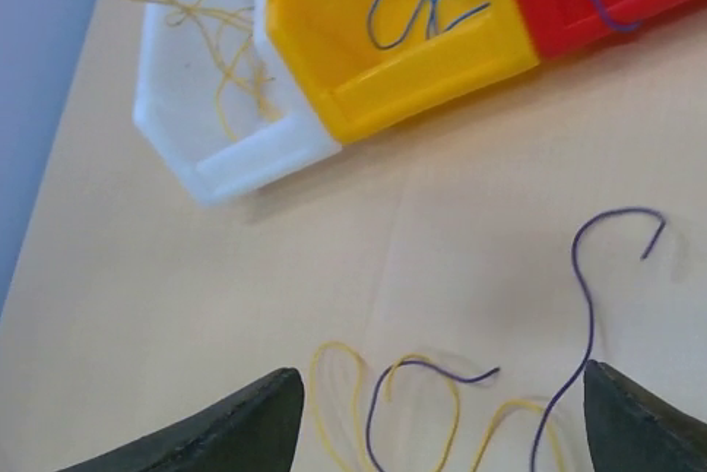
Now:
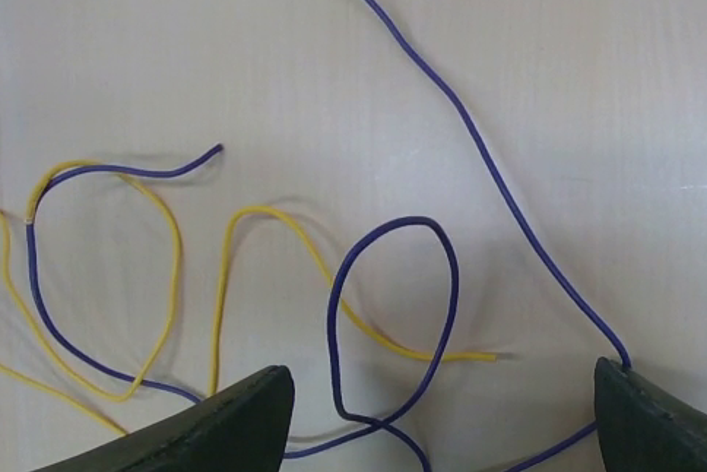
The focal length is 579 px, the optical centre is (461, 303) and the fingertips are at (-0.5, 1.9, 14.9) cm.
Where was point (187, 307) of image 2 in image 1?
[452, 457]
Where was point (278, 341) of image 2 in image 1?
out of view
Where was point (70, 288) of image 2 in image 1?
[388, 425]
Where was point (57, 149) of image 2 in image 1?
[405, 343]
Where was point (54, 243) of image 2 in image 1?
[387, 398]
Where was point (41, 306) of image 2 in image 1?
[368, 429]
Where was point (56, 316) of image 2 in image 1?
[373, 439]
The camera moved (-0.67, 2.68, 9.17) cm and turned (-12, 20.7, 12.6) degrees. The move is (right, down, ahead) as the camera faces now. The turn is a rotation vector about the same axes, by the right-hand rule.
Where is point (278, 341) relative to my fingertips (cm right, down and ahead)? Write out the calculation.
Match in image 1: out of view, so can't triangulate
Depth ≈ 17.9 cm
Right of the camera = (x − centre x) × depth ÷ focal length = (278 − 461) × 17.9 ÷ 579 = -5.7 cm
Down from the camera = (y − centre y) × depth ÷ focal length = (341 − 303) × 17.9 ÷ 579 = 1.2 cm
Offset = (right, down, depth) − fingertips = (-5.7, 1.2, 17.9) − (-0.5, 1.9, 14.9) = (-5.2, -0.7, 3.0) cm
Between the fingers? no
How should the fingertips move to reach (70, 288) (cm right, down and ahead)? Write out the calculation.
Match in image 1: (388, 425)
Lens distortion: small
Without the rotation = (388, 425) rotated by (12, -20.7, -12.6) degrees = (180, 347)
Disparity in x = 180 − 70 = 110 px
Pixels from centre = 180 − 461 = -281 px
Depth = (focal length × move right − pixels from centre × move ahead) ÷ disparity = (579 × (-0.67) − (-281) × 9.17) ÷ 110 = (-387.93 − (-2576.77)) ÷ 110 = 2188.84 ÷ 110 = 19.9 cm
Right of the camera ≈ -13.6 cm
Down from the camera ≈ -0.5 cm
Offset = (right, down, depth) − fingertips = (-13.6, -0.5, 19.9) − (-0.5, 1.9, 14.9) = (-13.1, -2.4, 5.0) cm
Between the fingers? no
